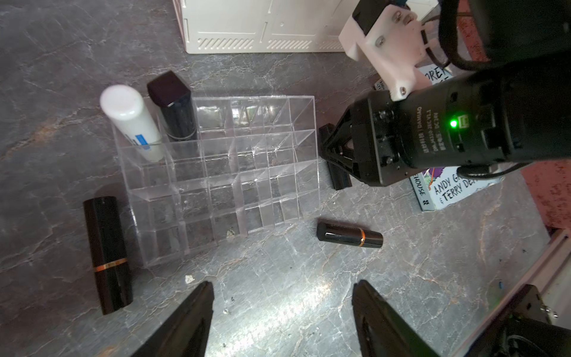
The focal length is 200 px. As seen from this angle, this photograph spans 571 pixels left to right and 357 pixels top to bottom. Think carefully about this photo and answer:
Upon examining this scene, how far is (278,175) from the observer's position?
0.223m

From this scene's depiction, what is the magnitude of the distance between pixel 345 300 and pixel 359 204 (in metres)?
0.106

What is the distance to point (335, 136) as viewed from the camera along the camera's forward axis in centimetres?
21.3

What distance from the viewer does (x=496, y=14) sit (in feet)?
0.272

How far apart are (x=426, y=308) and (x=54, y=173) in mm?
418

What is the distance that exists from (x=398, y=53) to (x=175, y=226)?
0.743 feet

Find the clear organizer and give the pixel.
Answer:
[222, 172]

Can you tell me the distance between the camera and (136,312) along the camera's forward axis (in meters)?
0.159

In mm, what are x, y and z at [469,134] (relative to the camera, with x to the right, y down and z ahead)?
(107, -23, 115)

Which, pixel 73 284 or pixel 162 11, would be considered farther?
pixel 162 11

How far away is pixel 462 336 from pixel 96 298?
1.391ft

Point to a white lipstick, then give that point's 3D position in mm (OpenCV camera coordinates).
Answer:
(131, 123), at (-80, -26, 106)

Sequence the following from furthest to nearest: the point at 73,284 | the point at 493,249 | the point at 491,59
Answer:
1. the point at 493,249
2. the point at 73,284
3. the point at 491,59

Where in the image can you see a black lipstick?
[175, 105]

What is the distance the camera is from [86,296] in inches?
5.95

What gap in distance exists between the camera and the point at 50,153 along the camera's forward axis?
160 millimetres

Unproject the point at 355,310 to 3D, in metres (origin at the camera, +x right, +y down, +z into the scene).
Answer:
(0.033, 0.057, 0.092)

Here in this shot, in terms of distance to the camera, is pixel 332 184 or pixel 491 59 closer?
pixel 491 59

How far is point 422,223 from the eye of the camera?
0.292 metres

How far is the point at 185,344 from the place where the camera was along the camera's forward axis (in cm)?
7.0
